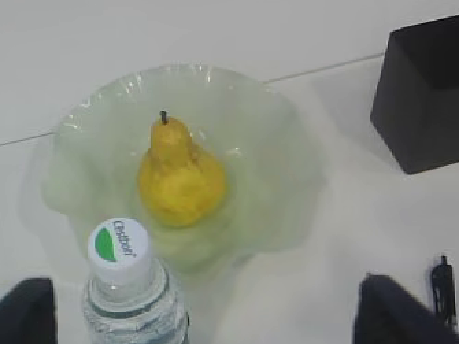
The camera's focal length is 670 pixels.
Q: what is distance of the yellow pear located at x=181, y=177 to the camera
A: 51.0 centimeters or so.
Q: What would you say the width of the yellow pear located at x=181, y=177 is?
A: Maybe 6.8 centimeters.
Q: How far is the yellow pear located at x=181, y=177 from the bottle located at x=132, y=300?
A: It's about 17.0 centimeters.
